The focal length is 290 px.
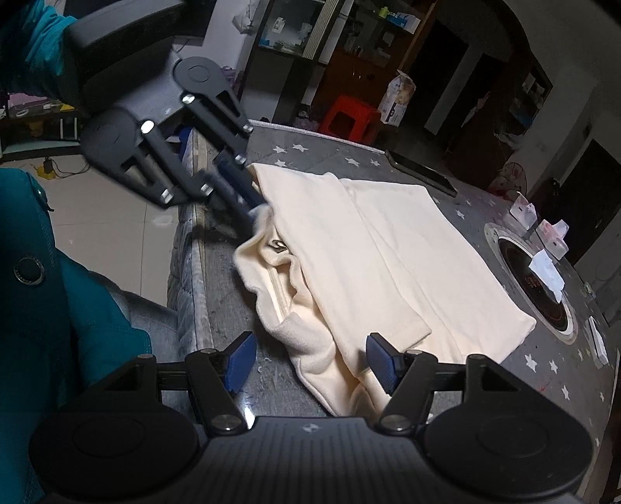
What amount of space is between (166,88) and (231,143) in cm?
7.0

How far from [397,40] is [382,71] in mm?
434

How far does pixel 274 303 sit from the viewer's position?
0.18 meters

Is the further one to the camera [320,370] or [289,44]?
[289,44]

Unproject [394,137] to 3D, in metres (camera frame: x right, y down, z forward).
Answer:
(0.742, -1.159, 2.293)

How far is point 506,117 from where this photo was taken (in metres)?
2.77

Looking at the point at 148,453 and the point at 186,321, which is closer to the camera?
the point at 148,453

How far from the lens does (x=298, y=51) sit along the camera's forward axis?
138.9cm

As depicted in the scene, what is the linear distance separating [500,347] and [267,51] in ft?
5.85

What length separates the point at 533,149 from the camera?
294.1cm

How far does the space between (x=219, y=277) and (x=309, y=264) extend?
6.6 centimetres

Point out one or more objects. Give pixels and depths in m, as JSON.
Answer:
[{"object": "cream sweatshirt", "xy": [392, 249], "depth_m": 0.286}, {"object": "dark phone", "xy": [422, 172], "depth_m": 0.526}, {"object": "round black hotplate", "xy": [531, 283], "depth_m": 0.433}]

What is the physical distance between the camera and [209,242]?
0.708ft

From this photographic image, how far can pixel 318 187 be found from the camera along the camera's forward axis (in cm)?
29.2

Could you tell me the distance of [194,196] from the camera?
0.574 ft

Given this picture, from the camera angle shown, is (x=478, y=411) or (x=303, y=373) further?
(x=303, y=373)

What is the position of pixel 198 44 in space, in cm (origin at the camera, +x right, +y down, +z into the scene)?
(-73.3, -147.7, 135.7)

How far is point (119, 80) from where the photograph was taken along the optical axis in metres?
0.13
